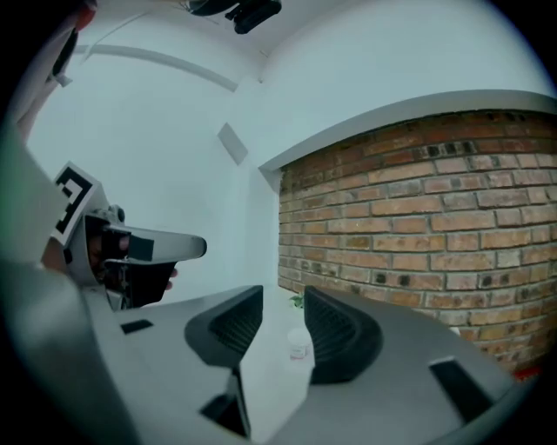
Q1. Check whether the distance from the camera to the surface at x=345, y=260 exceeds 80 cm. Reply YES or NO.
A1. NO

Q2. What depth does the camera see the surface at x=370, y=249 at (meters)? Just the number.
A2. 0.396

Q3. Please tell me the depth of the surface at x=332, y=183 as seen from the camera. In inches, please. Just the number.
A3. 20.8

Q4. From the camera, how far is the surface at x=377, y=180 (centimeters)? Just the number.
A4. 39.7

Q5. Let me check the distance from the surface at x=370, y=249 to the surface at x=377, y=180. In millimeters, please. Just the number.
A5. 247

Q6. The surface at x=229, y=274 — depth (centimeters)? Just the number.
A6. 66.3

